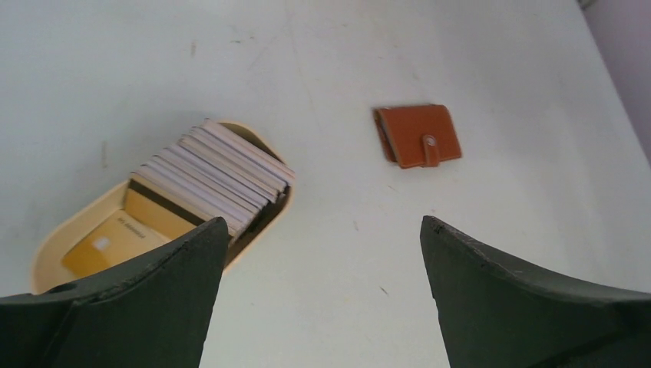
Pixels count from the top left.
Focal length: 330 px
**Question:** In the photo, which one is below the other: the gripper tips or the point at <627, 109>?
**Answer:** the gripper tips

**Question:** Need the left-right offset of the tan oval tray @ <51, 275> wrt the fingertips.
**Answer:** left 0.19 m

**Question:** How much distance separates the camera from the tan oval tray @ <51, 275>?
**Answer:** 0.22 m

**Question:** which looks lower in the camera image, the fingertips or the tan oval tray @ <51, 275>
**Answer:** the tan oval tray @ <51, 275>

